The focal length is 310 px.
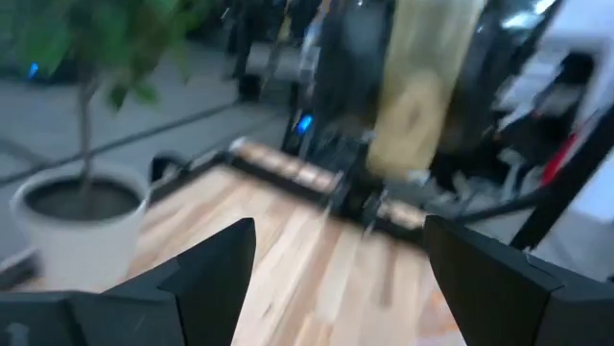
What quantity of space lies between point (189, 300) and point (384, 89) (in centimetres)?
7.9

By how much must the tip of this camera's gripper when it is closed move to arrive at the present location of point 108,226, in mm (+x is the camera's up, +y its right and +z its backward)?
(-38, -241, -245)

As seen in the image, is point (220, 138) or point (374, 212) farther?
point (220, 138)

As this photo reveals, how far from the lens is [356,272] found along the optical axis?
60.7cm

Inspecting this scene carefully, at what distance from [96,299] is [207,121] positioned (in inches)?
134.78

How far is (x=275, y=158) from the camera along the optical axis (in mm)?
935

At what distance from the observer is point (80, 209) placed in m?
0.384

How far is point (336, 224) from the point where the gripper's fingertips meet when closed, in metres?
0.634

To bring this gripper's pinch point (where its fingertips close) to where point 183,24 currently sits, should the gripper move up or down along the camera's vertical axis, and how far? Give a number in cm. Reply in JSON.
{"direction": "up", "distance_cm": 15.5}

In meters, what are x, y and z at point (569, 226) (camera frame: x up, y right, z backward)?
(-0.544, 2.824, -3.349)

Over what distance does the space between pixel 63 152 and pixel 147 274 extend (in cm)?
263.2

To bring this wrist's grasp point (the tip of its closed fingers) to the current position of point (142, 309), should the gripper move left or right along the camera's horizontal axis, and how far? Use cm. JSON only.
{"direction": "left", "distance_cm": 3.6}

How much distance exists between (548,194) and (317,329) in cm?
51.8

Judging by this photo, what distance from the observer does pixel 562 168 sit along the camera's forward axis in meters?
0.591

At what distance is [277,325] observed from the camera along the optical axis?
0.461 metres

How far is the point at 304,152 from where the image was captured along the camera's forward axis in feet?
7.307

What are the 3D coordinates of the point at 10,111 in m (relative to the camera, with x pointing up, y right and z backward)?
(0.494, -2.309, -2.372)

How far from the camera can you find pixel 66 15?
9.35 inches

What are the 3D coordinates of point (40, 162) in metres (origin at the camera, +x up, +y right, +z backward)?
(0.085, -1.708, -1.950)

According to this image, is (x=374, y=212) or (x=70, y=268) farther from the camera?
(x=374, y=212)

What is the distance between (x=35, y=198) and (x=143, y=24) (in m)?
0.270

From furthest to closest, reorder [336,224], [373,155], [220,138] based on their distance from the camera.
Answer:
[220,138] → [336,224] → [373,155]

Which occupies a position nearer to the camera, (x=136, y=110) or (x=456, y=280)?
(x=456, y=280)

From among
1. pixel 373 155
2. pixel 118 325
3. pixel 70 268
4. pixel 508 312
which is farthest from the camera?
pixel 70 268

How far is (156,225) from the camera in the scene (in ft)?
1.857

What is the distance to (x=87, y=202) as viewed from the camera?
0.391m

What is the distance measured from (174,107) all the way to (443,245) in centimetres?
360.8
